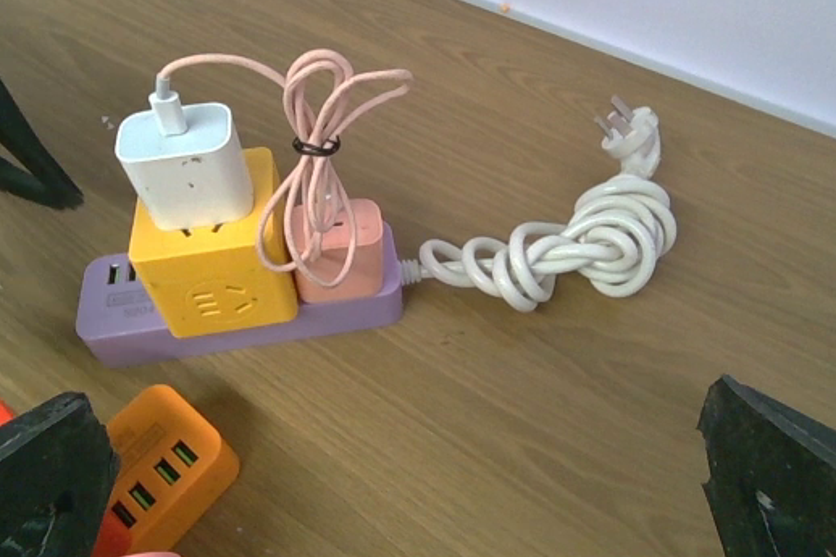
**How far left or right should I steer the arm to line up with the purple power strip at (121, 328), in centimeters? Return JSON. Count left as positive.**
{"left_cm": 13.4}

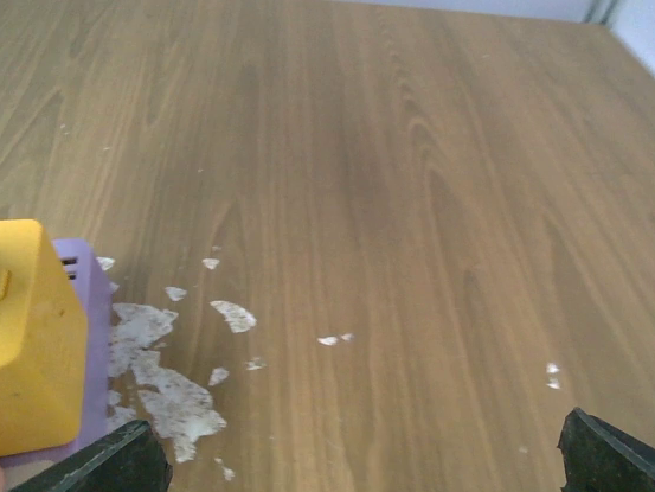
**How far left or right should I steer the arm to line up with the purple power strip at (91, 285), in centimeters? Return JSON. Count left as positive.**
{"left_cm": 12.7}

